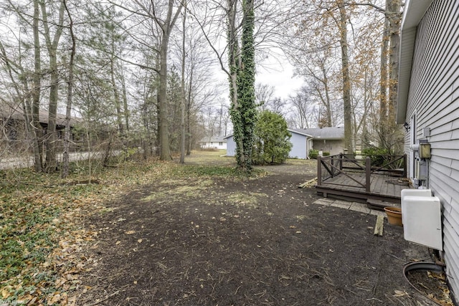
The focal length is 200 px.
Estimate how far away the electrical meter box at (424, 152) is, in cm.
328.3
